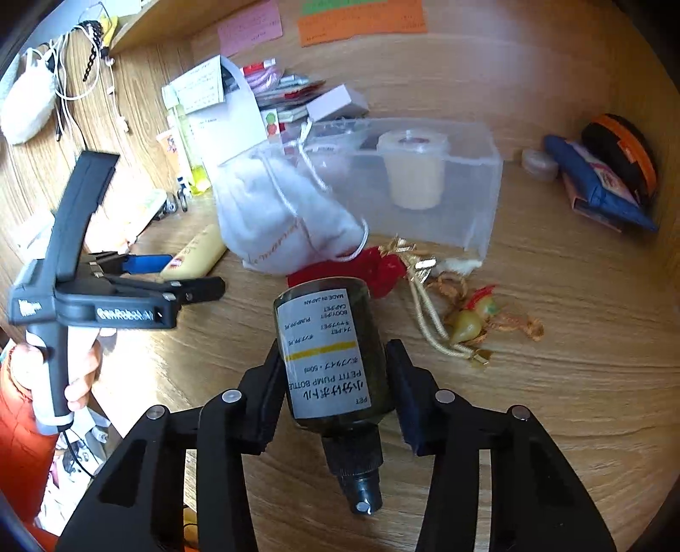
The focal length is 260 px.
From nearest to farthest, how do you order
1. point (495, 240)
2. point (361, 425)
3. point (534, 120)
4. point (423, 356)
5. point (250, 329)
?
point (361, 425)
point (423, 356)
point (250, 329)
point (495, 240)
point (534, 120)

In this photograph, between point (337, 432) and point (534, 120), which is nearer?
point (337, 432)

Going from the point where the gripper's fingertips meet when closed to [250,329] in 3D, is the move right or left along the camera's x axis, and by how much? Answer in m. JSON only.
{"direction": "left", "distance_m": 0.058}

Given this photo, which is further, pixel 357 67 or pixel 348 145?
pixel 357 67

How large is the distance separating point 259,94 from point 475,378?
40.8cm

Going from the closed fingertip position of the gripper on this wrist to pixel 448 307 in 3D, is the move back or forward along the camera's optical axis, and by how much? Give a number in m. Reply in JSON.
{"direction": "forward", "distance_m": 0.023}

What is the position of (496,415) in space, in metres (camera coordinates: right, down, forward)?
(0.052, 0.042, 0.066)

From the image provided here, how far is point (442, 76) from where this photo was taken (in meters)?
0.275

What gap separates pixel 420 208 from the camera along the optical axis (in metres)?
0.182

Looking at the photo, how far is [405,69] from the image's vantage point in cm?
28.8

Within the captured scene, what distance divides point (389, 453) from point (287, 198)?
151mm

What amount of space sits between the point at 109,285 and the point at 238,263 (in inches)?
4.78

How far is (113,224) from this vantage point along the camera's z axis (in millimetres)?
316

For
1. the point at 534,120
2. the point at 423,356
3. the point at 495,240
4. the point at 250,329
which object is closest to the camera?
the point at 423,356

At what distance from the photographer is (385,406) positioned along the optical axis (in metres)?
0.087

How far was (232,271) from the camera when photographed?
218mm

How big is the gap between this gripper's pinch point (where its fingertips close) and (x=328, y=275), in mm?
57

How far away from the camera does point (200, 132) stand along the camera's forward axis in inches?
13.79

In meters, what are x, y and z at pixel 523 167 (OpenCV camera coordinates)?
(0.283, -0.178, 0.296)

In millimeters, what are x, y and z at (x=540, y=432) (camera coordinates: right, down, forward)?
(61, 44, 52)

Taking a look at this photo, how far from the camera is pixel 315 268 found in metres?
0.177

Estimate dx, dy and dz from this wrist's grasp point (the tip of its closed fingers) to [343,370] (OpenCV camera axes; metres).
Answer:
(0.001, -0.008, -0.045)

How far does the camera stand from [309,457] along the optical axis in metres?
0.104

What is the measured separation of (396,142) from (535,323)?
0.186 metres

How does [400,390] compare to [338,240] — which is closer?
[400,390]

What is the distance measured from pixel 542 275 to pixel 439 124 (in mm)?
201

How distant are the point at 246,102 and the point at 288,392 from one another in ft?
1.218
